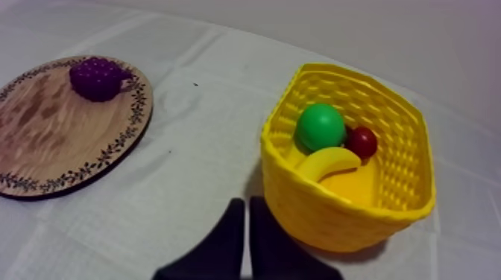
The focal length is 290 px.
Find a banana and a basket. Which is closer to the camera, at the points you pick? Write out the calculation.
Banana: at (329, 163), depth: about 34.4 cm
Basket: at (329, 209), depth: about 22.2 cm
Depths: 22.2 < 34.4
Closer: basket
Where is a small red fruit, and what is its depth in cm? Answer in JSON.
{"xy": [362, 141], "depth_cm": 37.4}
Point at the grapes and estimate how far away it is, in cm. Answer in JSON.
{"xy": [95, 77], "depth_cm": 35.9}
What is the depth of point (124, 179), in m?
0.300
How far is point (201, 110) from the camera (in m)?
0.408
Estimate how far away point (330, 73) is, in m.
0.368
